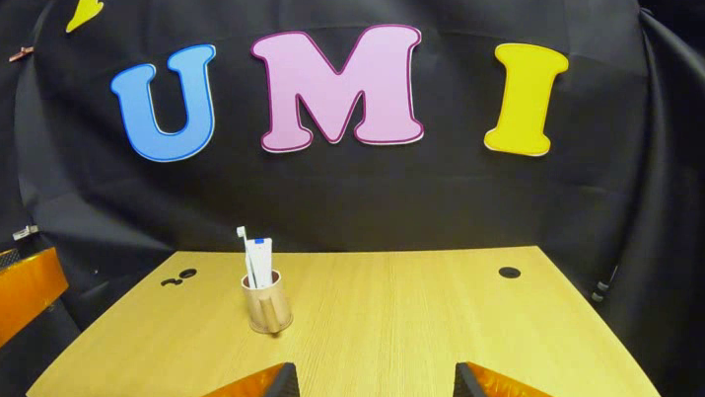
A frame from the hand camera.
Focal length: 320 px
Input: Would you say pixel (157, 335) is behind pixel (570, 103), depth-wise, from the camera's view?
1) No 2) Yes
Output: 1
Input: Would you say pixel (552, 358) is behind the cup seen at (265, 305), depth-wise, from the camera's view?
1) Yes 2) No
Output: 2
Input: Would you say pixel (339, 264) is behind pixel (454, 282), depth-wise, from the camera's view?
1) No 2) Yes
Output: 2
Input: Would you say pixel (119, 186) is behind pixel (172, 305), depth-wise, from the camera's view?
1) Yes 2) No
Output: 1
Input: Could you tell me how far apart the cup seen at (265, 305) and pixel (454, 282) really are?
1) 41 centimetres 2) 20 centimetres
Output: 1
